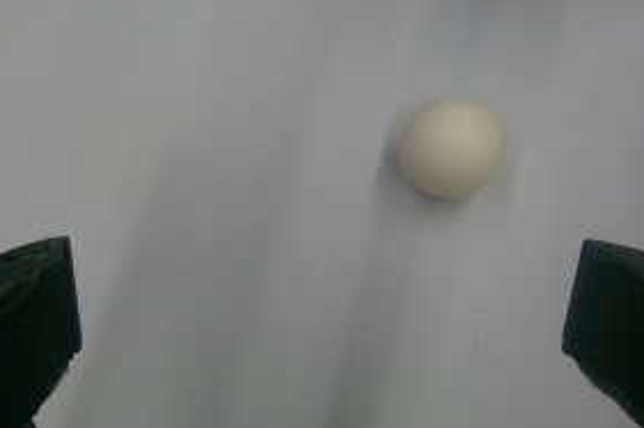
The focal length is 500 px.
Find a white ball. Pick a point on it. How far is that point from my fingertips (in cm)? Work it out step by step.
Where the fingertips would meet: at (319, 255), depth ≈ 11.4 cm
White ball: at (454, 143), depth ≈ 18.8 cm
Forward = object depth - fingertip depth = 18.8 - 11.4 = 7.4 cm
Right of the fingertips ≈ 5.7 cm
Down from the fingertips ≈ -3.8 cm
Distance = √(forward² + right² + down²) = √(7.4² + 5.7² + (-3.8)²) = 10.1 cm
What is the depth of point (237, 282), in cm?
23.1
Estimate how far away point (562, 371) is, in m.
0.189
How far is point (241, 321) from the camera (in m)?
0.225
